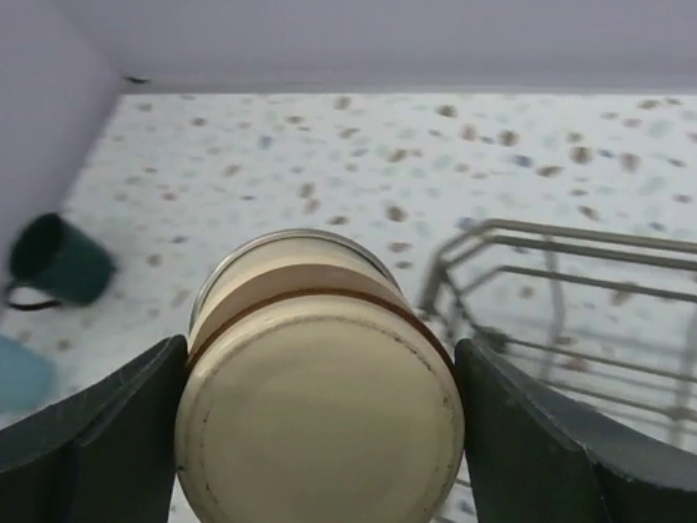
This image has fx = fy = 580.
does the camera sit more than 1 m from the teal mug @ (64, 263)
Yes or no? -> No.
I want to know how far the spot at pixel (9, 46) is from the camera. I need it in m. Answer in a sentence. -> It's 0.737 m away.
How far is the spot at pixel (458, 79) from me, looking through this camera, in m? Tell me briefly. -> About 0.625 m from the camera.
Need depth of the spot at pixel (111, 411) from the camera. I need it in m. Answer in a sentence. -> I'd estimate 0.093 m.
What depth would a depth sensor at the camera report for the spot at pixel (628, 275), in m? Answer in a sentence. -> I'd say 0.471 m.
